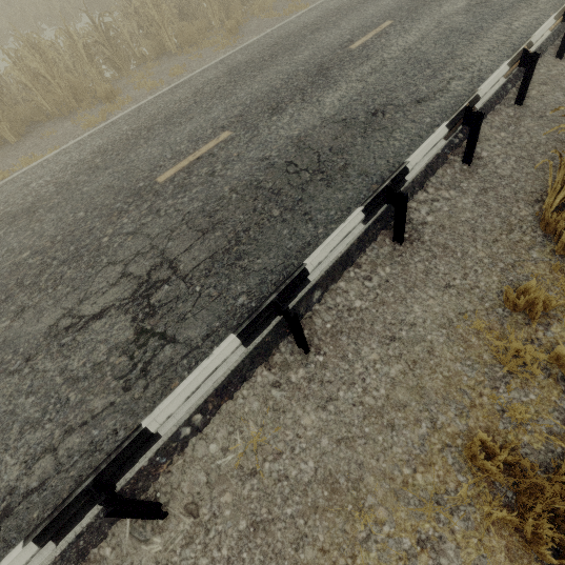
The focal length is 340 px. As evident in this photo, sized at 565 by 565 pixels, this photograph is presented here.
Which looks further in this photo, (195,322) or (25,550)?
(195,322)

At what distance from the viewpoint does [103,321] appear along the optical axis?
14.9ft

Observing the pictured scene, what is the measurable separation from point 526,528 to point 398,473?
98cm

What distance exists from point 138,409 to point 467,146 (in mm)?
5725

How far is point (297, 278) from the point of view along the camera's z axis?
3.52 metres

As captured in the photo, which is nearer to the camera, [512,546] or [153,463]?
[512,546]

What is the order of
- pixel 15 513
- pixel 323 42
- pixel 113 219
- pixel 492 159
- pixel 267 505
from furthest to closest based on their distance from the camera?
1. pixel 323 42
2. pixel 113 219
3. pixel 492 159
4. pixel 15 513
5. pixel 267 505

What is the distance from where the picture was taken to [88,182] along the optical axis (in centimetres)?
664

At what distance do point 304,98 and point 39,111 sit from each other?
7665 millimetres

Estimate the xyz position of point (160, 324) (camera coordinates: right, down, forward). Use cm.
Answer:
(-151, 52, 436)

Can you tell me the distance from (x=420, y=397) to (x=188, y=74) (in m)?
10.4

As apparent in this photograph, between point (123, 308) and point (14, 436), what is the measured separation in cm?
168

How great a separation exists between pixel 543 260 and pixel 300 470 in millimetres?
3738

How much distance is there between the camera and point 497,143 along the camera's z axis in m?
5.31

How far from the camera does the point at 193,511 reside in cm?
329

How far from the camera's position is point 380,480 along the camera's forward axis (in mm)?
3090

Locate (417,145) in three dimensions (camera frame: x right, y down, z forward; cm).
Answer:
(228, -231, 544)

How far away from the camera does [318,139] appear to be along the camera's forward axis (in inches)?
236

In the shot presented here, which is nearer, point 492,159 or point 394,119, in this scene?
point 492,159

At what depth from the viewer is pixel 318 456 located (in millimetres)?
3319

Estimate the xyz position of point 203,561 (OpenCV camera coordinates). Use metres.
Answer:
(-0.67, 2.39, 3.07)

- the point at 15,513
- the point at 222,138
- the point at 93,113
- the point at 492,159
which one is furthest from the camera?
the point at 93,113

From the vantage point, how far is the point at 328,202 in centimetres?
504
